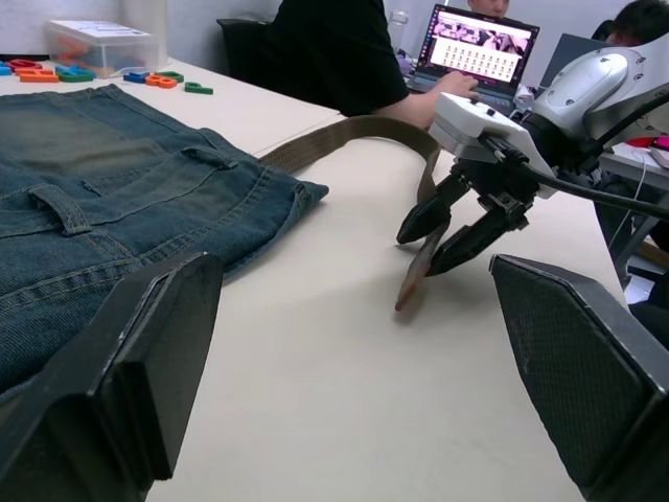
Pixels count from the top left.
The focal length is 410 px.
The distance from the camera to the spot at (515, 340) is 9.0 cm.
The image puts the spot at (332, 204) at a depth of 39.0 cm.
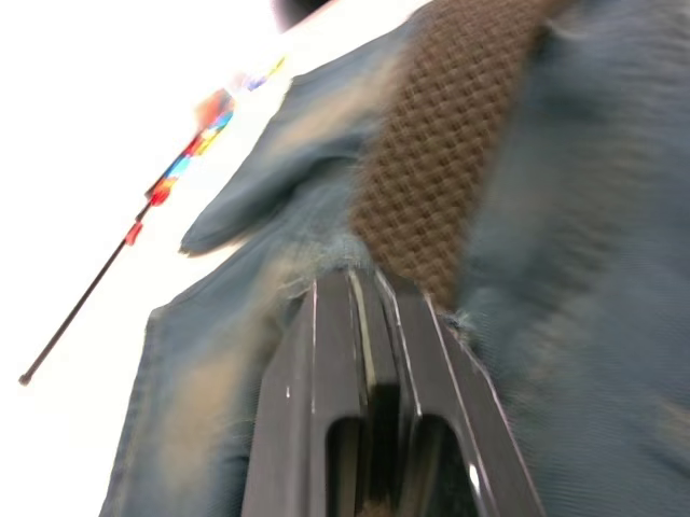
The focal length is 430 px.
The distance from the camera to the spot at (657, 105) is 16.3 cm.
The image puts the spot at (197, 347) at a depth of 27.9 cm.
